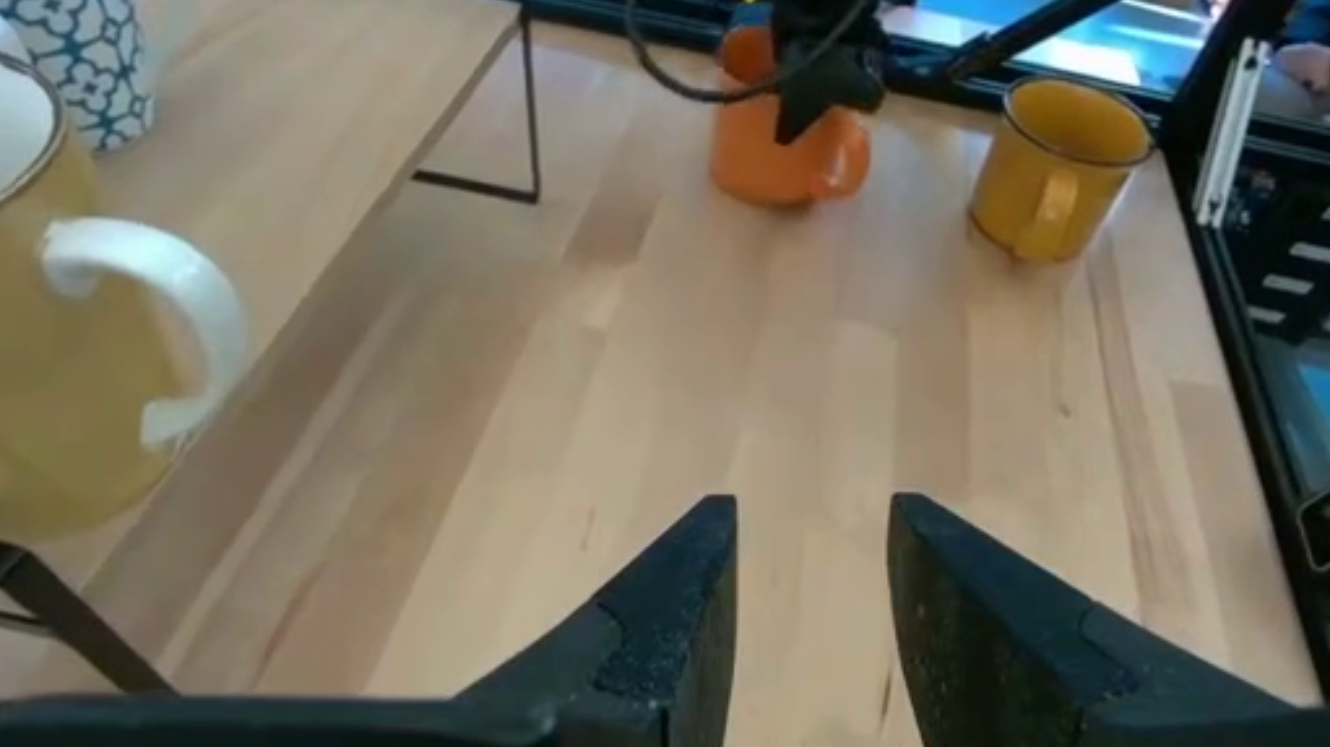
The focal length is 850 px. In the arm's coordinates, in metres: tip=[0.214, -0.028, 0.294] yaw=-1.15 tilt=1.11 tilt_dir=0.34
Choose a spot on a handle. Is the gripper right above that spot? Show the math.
Handle: pixel (95, 243)
Spot straight below the gripper: below the picture
Gap right in the picture ≈ -0.154 m
Gap up in the picture ≈ 0.097 m
Picture right, in the arm's axes = (cos(yaw), sin(yaw)) = (cos(-1.15), sin(-1.15)) = (0.408, -0.913)
Picture up, in the arm's axes = (-sin(yaw), cos(yaw)) = (0.913, 0.408)
Move = gap right · picture right + gap up · picture up = -0.154 · (0.408, -0.913) + 0.097 · (0.913, 0.408) = (0.026, 0.180) m
New position = tip + move = (0.214, -0.028) + (0.026, 0.180) = (0.240, 0.152) m
Distance to move = √(0.026² + 0.180²) = 0.182 m
Lined up (within 0.02 m)? 0.182 ≥ 0.02, so no
